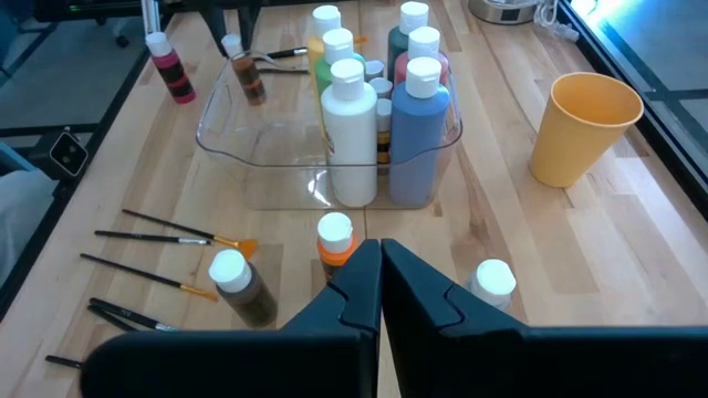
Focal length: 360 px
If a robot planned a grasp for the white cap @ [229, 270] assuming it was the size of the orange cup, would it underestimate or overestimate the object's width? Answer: Overestimate
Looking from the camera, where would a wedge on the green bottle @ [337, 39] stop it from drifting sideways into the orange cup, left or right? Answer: Right
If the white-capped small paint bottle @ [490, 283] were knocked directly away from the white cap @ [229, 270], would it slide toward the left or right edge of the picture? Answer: Right
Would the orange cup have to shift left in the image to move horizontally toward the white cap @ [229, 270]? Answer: Yes
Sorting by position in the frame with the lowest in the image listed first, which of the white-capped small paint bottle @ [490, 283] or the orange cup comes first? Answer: The white-capped small paint bottle
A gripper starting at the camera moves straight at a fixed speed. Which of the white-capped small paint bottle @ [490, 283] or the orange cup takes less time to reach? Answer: The white-capped small paint bottle
